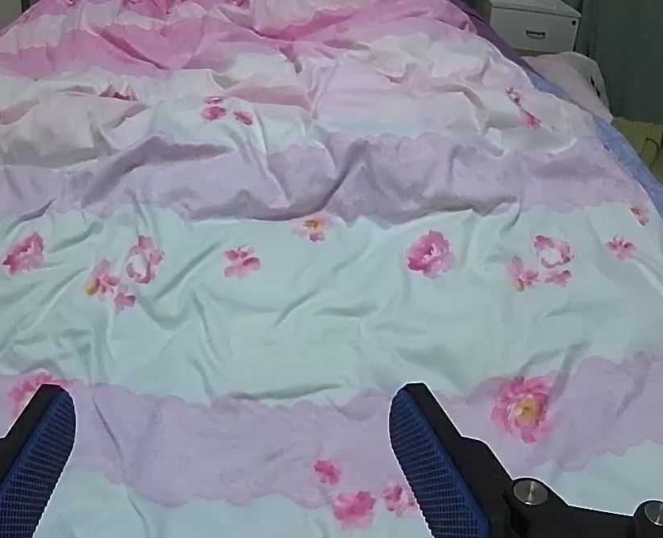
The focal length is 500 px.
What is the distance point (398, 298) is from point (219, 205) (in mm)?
275

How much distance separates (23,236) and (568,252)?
795 mm

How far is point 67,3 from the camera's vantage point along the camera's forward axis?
43.34 inches

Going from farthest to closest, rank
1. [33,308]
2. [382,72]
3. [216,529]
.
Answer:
[382,72] > [33,308] > [216,529]

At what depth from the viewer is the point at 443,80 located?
84.8 centimetres

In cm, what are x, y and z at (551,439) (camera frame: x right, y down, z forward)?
(25.8, 19.1, 50.9)

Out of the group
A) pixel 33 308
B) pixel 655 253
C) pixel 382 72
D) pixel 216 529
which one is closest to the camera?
pixel 216 529

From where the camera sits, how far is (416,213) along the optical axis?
2.310 ft

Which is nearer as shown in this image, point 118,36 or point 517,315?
point 517,315

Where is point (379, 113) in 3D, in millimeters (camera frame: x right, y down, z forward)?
(84, -250, 784)

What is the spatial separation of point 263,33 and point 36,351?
34.95 inches

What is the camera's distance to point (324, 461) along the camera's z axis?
0.491 m

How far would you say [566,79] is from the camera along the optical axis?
1.495 m

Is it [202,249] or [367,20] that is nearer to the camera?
[202,249]

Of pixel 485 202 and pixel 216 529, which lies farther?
pixel 485 202

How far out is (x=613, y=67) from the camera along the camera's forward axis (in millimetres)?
1801

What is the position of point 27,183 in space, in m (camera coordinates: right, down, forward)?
(-0.497, -0.142, 0.706)

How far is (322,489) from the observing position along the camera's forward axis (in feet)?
1.539

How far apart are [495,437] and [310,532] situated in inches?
8.89

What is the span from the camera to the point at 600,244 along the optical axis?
2.253 ft

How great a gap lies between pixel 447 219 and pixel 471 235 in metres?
0.040

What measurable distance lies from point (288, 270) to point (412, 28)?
631 mm

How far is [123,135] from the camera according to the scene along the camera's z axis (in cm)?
71.7
